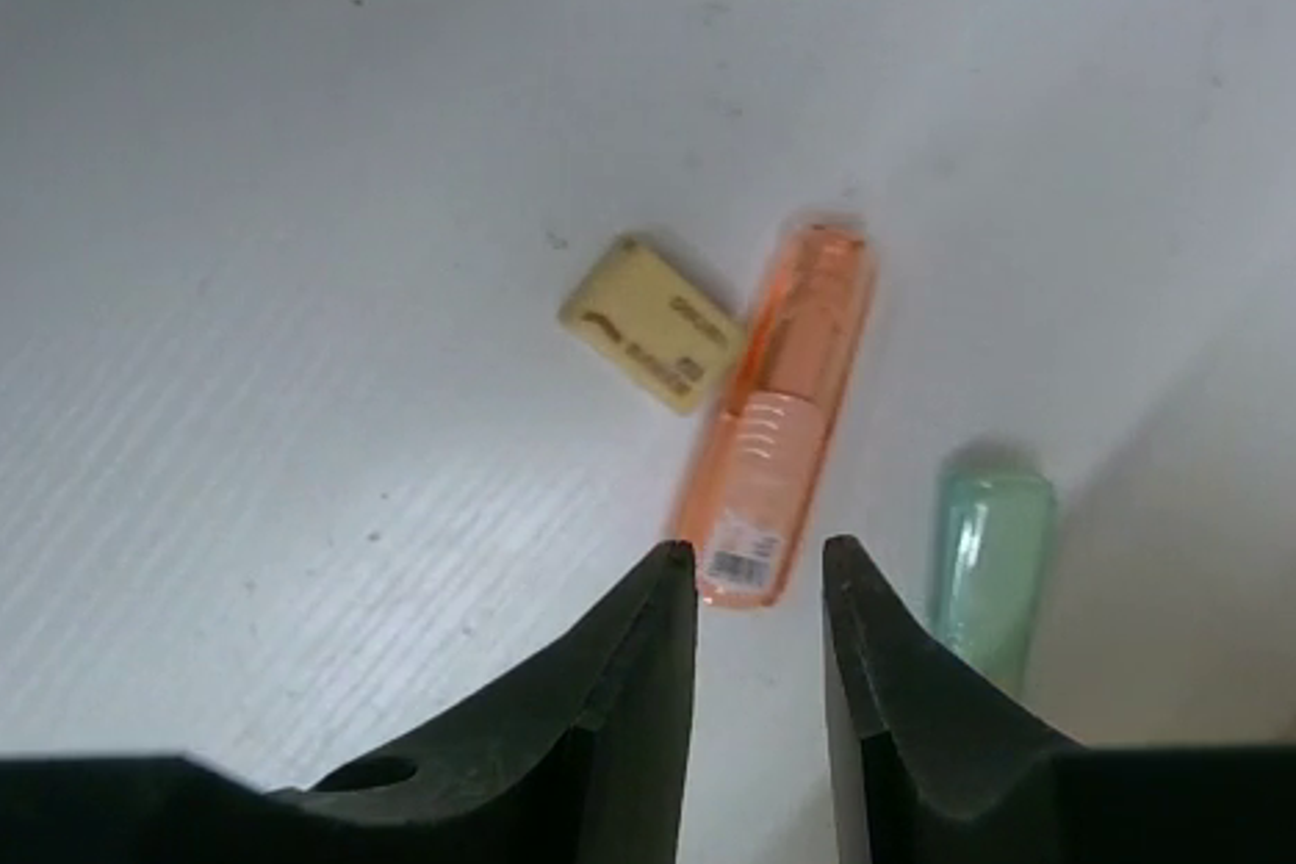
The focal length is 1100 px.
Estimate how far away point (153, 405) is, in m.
0.20
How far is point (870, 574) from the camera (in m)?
0.13
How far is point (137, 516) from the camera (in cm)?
20.7
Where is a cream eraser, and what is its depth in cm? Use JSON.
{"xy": [635, 308], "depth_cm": 21.6}
